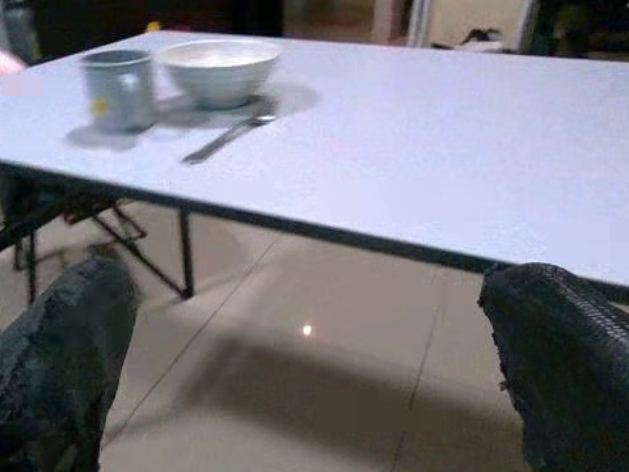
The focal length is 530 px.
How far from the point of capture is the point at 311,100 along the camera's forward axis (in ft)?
2.240

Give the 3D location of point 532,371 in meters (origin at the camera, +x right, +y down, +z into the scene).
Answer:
(0.035, 0.022, 0.088)

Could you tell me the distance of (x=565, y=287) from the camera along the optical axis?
8.4 centimetres

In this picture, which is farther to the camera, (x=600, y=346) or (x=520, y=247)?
(x=520, y=247)

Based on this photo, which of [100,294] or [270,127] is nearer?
[100,294]

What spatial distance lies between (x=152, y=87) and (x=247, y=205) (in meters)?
0.245

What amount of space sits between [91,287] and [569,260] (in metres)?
0.366

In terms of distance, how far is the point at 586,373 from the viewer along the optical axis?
7.6cm

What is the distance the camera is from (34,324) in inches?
2.69

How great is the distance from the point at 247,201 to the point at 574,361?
380 millimetres

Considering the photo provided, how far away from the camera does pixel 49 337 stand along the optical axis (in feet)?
0.226

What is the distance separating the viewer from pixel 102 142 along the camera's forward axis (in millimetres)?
556

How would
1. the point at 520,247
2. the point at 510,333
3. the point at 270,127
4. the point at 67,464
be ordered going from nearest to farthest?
the point at 67,464 < the point at 510,333 < the point at 520,247 < the point at 270,127

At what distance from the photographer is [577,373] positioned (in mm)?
78

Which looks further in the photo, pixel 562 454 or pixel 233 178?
pixel 233 178

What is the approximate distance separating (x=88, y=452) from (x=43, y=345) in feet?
0.052

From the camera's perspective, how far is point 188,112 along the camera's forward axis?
635mm

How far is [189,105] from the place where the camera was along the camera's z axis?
65.9 cm

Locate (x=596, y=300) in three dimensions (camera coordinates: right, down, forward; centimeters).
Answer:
(4.1, 0.9, 8.0)

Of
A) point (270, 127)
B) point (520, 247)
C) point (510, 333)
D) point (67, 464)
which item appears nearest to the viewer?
point (67, 464)

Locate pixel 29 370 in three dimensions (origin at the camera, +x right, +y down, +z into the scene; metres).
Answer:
(-0.036, 0.017, 0.064)

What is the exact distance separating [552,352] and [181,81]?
23.44 inches

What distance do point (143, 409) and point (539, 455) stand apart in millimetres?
1103
